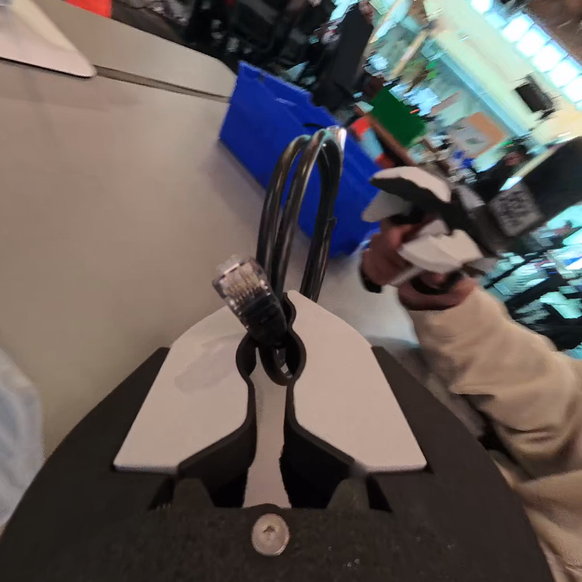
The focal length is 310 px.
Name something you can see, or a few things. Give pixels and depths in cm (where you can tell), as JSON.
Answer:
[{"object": "coiled black network cable", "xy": [299, 206]}, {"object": "clear plug", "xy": [239, 284]}, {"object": "blue bin", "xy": [262, 122], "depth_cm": 45.5}]

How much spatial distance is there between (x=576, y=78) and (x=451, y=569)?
301.32 inches

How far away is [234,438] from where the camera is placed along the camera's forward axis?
0.07 m

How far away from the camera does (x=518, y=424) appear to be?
387 millimetres

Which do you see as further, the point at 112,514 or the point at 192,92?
the point at 192,92

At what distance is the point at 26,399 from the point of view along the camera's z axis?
0.08 meters

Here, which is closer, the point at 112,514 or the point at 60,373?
the point at 112,514

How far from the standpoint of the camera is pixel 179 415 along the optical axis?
0.07m

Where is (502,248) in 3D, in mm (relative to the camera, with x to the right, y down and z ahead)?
(189, -35, 296)

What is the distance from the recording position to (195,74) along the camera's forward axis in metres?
0.63

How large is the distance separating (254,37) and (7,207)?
3.24 meters

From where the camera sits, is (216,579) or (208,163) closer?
(216,579)

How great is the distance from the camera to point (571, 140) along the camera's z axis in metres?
0.26

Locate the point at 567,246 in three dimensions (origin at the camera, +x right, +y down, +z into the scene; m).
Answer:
(3.606, -0.537, 4.374)

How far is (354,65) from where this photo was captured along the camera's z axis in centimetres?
215.0

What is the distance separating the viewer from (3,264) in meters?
0.19

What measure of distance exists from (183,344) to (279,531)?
0.06 meters

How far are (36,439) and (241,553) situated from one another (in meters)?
0.08
